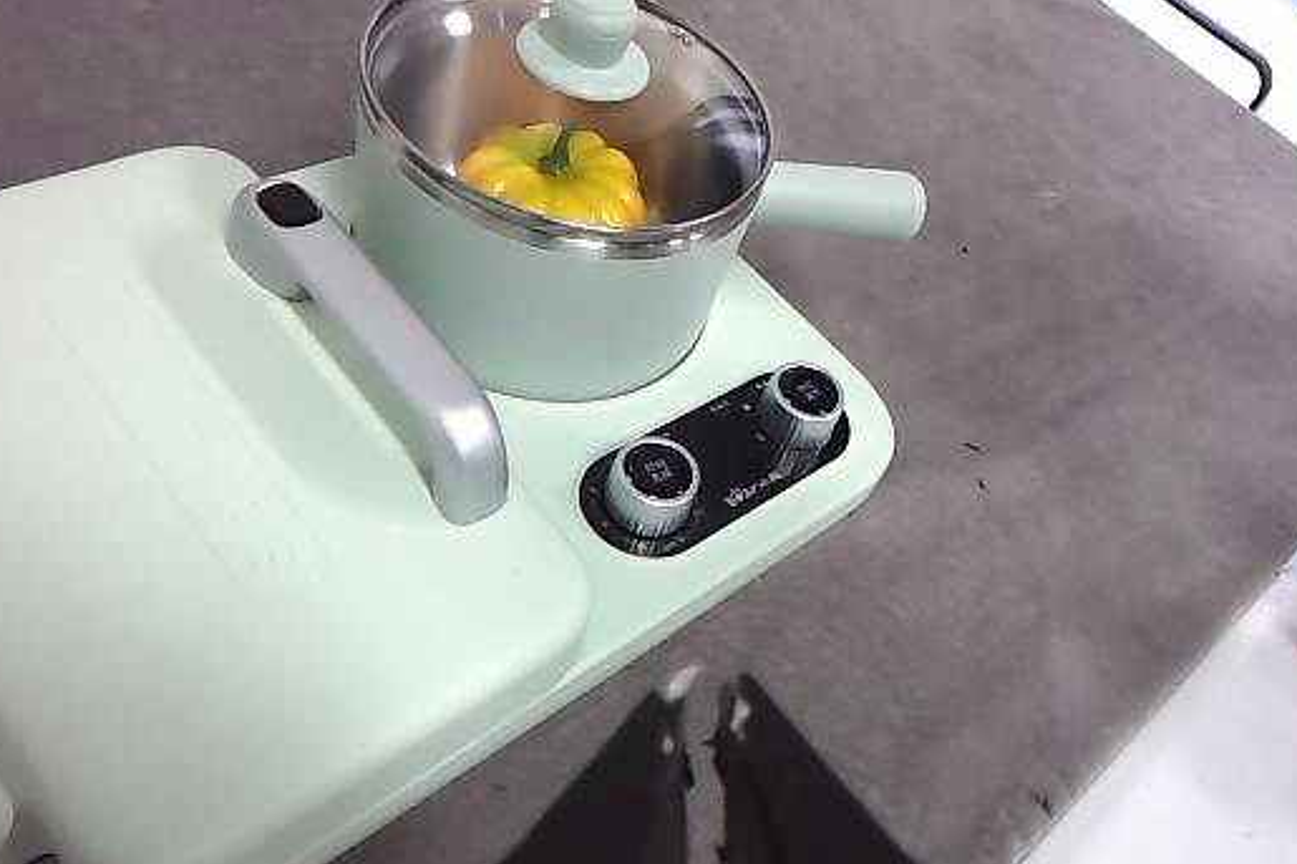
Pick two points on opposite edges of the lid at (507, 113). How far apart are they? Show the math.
Real span ~ 15.7 cm
Edges: (363, 113), (766, 113)
Apparent span = 766 - 363 = 403 px
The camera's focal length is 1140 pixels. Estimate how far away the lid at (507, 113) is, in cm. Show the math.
Depth = focal length * real span / apparent span = 1140 * 15.7 / 403 = 44.4 cm
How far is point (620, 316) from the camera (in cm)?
42.4
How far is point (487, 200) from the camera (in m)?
0.379
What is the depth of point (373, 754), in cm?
31.9
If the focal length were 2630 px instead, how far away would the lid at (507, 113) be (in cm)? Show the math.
Depth = focal length * real span / apparent span = 2630 * 15.7 / 403 = 102.5 cm
